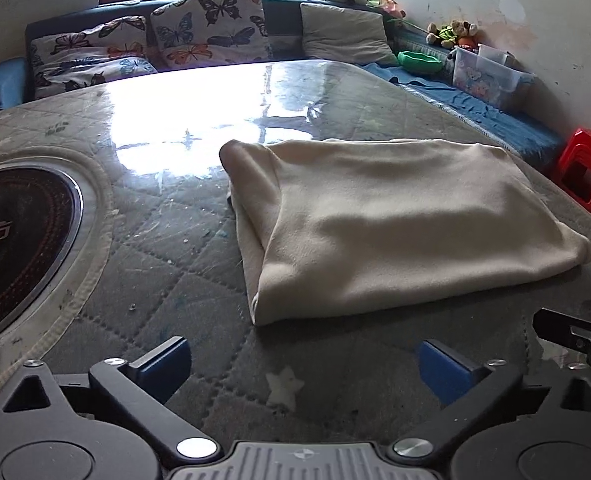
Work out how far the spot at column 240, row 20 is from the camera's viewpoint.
68.4 inches.
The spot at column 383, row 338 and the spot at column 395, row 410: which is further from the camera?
Looks like the spot at column 383, row 338.
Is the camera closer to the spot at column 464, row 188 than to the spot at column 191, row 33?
Yes.
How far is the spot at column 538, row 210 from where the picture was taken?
10.6 inches from the camera.
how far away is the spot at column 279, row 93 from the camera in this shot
Approximately 18.8 inches.
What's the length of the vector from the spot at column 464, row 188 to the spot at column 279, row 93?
Somewhere around 11.8 inches.
